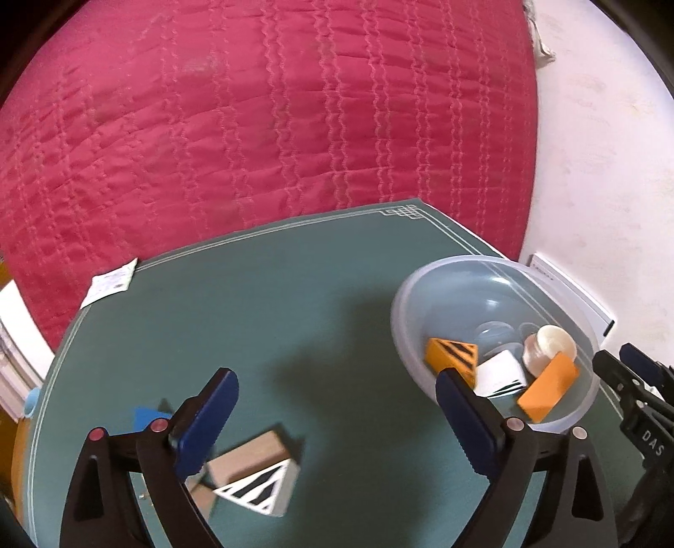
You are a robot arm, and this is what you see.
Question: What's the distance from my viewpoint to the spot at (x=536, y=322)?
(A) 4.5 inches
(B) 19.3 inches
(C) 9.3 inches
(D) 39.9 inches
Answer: C

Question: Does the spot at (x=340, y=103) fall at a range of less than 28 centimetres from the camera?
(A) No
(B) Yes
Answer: A

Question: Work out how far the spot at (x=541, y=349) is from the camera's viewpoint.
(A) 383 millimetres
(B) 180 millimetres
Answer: B

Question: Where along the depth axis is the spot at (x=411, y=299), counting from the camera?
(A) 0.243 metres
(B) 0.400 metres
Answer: A

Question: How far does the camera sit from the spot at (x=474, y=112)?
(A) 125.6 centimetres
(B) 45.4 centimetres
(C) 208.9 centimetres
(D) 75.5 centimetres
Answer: B

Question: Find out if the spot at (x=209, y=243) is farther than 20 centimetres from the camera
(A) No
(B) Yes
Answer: B

